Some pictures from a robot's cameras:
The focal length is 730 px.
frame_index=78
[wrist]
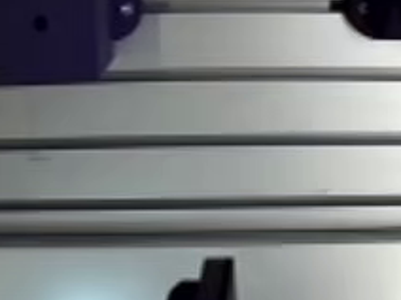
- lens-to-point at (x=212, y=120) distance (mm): 535
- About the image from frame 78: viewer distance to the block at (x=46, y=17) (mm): 446
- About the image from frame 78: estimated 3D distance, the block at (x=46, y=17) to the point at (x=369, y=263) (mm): 309
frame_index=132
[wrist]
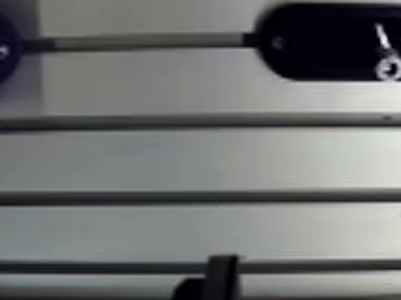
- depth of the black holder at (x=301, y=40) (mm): 413
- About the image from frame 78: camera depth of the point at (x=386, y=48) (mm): 515
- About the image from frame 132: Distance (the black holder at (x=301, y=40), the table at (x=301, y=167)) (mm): 82
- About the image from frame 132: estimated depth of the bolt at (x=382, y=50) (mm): 406
